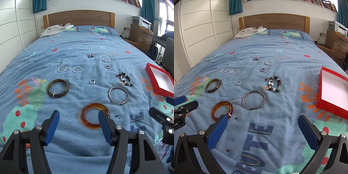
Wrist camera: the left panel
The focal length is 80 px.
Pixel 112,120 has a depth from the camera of 0.089 m.
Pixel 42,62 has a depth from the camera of 0.376 m.
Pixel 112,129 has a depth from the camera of 0.072 m.
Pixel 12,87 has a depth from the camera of 0.265 m.
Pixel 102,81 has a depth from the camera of 0.297 m.
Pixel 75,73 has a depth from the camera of 0.326 m.
